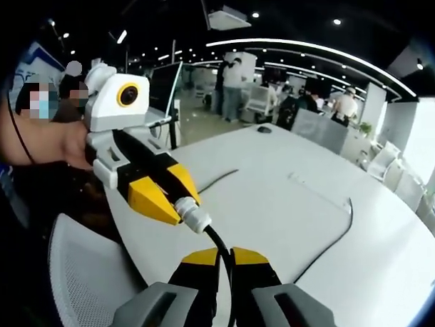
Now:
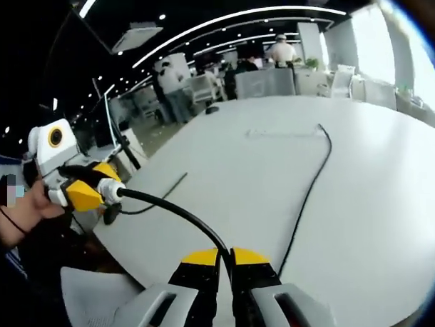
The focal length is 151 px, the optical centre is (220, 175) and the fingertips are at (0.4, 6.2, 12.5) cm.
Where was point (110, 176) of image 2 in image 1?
[191, 194]
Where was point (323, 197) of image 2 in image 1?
[325, 267]
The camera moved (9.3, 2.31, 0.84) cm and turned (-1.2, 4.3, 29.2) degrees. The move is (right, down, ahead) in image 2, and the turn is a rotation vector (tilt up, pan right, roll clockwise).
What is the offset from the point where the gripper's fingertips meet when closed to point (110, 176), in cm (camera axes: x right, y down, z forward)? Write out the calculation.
Match in image 1: (191, 194)
Lens distortion: too large to triangulate
Depth ≈ 13.2 cm
Right of the camera ≈ -11.8 cm
Down from the camera ≈ 0.2 cm
From the fingertips = (right, down, depth) - fingertips = (-11.8, 0.2, 13.2) - (0.4, 6.2, 12.5) = (-12.2, -6.0, 0.7) cm
Between the fingers? no
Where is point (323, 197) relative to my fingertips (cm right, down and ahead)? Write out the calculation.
Match in image 1: (325, 267)
Lens distortion: too large to triangulate
Depth ≈ 27.1 cm
Right of the camera ≈ 22.4 cm
Down from the camera ≈ 4.8 cm
From the fingertips = (right, down, depth) - fingertips = (22.4, 4.8, 27.1) - (0.4, 6.2, 12.5) = (22.0, -1.4, 14.6) cm
Between the fingers? no
